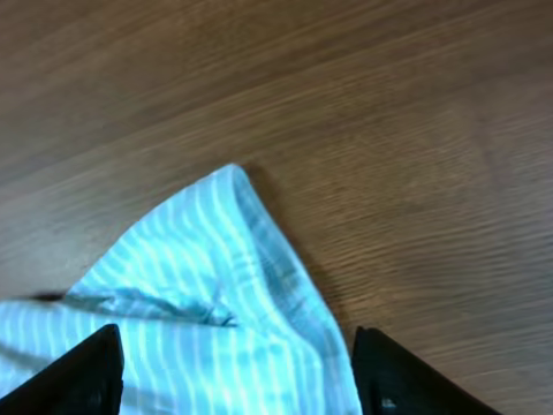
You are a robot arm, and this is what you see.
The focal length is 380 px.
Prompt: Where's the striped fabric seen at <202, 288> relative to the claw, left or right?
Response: Left

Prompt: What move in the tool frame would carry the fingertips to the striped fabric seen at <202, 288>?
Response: Left by 26 millimeters, down by 59 millimeters and forward by 100 millimeters

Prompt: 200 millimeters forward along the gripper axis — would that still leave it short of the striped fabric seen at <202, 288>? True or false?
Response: False

